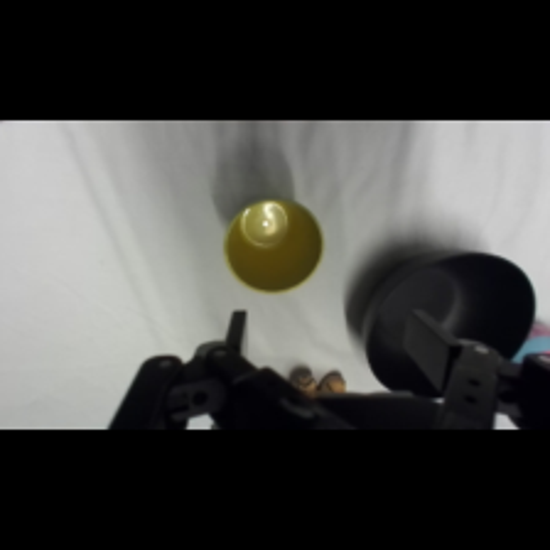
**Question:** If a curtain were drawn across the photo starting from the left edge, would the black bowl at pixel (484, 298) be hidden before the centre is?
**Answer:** no

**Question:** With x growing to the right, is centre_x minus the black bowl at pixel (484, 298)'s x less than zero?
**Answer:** yes

